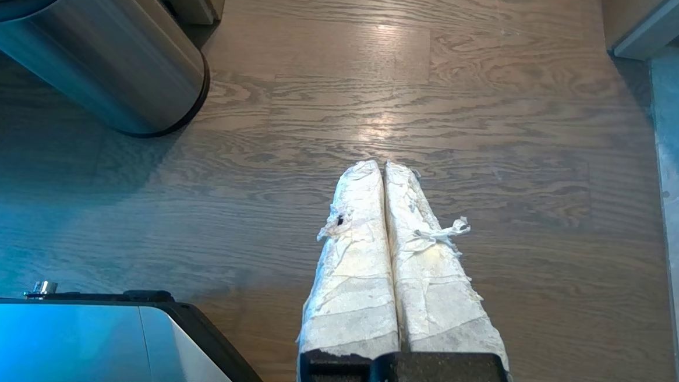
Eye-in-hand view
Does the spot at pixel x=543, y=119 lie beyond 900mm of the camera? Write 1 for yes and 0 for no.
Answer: 0
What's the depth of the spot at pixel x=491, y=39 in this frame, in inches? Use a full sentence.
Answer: Relative to the camera, the spot at pixel x=491, y=39 sits at a depth of 29.7in.
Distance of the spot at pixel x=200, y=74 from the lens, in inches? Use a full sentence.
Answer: The spot at pixel x=200, y=74 appears at a camera distance of 28.6in.
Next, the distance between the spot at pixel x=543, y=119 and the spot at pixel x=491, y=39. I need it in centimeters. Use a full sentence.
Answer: The distance from the spot at pixel x=543, y=119 to the spot at pixel x=491, y=39 is 19.4cm.
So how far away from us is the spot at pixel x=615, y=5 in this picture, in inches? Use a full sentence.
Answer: Measured from the camera, the spot at pixel x=615, y=5 is 28.4in away.
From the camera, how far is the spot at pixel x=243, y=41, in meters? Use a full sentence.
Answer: In camera coordinates, the spot at pixel x=243, y=41 has a depth of 0.782m.
